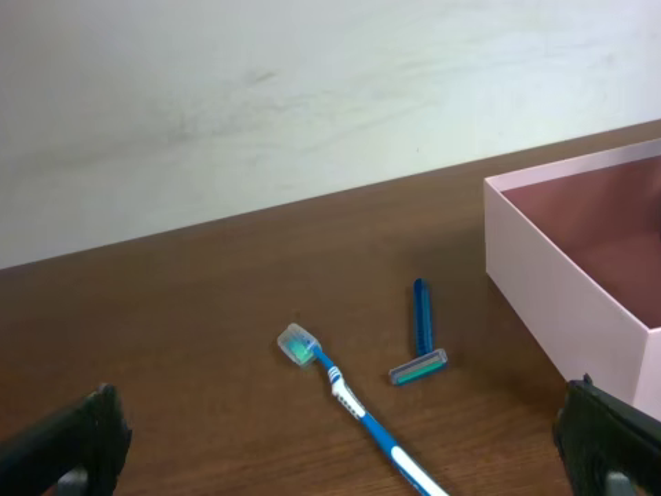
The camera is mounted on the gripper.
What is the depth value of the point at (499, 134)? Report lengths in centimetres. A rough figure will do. 61 centimetres
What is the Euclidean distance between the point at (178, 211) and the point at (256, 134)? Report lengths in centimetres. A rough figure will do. 16 centimetres
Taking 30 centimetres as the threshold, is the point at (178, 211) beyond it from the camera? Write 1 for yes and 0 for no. 1
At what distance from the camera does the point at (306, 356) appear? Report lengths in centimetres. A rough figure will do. 34 centimetres
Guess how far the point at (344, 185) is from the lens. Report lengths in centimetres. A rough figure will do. 63 centimetres
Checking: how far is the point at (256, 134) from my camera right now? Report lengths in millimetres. 585 millimetres
